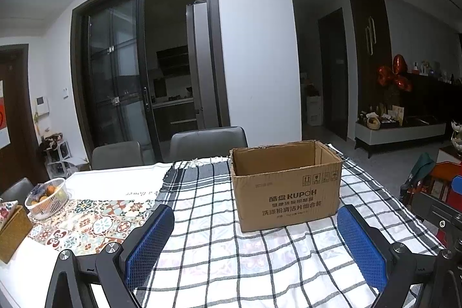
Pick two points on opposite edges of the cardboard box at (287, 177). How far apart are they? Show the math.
Real span ≈ 20.7 cm
Opposite edges: (284, 143), (293, 225)
Apparent span = √((293 - 284)² + (225 - 143)²) = 82 px
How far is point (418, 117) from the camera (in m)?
2.336
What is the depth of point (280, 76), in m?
1.497
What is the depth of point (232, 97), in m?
1.524
